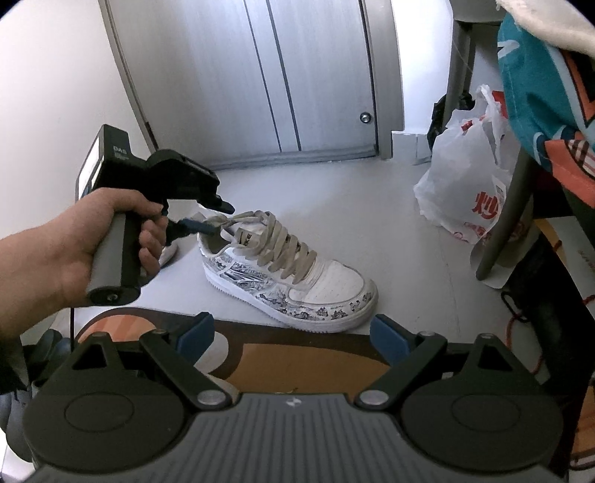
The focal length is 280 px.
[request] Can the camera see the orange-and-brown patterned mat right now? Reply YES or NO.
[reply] YES.
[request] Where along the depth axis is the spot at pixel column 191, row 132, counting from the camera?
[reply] 74.4 cm.
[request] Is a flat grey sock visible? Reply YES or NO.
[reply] NO.
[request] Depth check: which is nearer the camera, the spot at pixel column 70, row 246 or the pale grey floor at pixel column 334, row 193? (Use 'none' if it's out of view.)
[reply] The spot at pixel column 70, row 246.
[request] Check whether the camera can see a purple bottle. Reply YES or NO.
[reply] NO.
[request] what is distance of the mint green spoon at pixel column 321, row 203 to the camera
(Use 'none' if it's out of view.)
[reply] none
